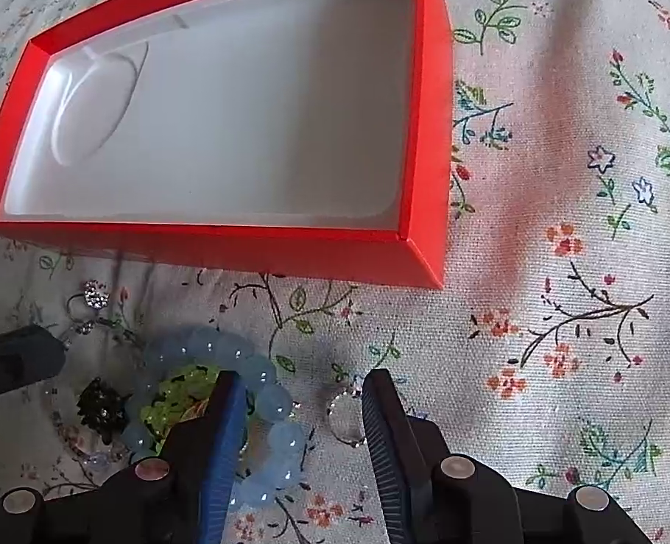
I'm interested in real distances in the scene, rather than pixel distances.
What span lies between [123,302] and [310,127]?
113mm

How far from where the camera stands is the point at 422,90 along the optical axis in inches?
3.39

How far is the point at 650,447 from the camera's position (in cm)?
10.6

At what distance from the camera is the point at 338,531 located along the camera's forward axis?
0.13 metres

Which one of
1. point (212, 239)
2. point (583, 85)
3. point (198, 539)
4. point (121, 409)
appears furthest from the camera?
point (121, 409)

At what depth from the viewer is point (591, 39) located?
0.13 metres

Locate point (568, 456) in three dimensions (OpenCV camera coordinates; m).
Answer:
(0.070, 0.054, 0.115)

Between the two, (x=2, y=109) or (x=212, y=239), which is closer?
(x=212, y=239)

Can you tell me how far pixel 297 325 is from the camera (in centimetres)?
14.4

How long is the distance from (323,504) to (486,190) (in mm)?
112

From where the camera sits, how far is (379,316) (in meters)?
0.14

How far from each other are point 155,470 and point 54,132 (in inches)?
6.18

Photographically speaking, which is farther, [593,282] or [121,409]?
[121,409]

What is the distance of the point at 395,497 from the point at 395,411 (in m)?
0.02

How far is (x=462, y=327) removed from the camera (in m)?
0.13

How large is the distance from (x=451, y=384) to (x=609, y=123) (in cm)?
10.0

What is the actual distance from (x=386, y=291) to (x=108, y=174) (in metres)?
0.10

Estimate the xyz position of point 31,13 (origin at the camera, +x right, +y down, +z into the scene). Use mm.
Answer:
(-238, -208, 258)

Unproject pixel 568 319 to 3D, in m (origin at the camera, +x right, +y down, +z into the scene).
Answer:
(0.070, 0.014, 0.122)

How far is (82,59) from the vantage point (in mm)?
159

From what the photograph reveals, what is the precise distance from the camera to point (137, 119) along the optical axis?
0.469 feet

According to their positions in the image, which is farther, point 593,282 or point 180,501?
point 593,282

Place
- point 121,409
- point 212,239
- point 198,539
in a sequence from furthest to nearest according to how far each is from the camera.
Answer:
point 121,409 → point 212,239 → point 198,539
